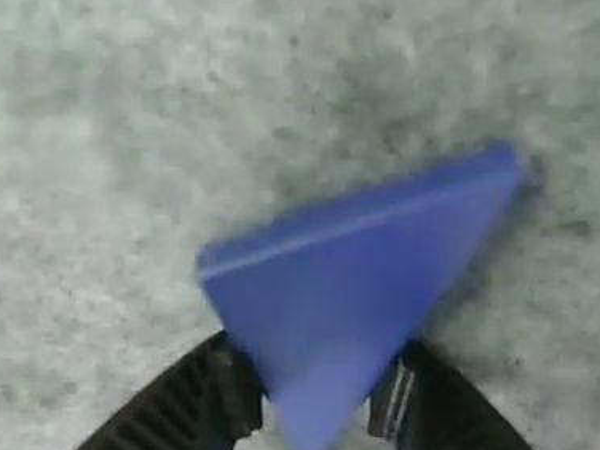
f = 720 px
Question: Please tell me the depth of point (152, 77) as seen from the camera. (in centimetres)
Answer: About 9 cm.

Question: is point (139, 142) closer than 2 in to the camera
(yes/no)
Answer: No

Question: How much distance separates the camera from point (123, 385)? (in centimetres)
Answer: 12 cm.

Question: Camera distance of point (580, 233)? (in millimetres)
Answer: 100 mm, roughly.

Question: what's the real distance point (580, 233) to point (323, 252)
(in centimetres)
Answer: Approximately 4 cm.

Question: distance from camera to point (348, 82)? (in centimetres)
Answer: 9 cm or so.

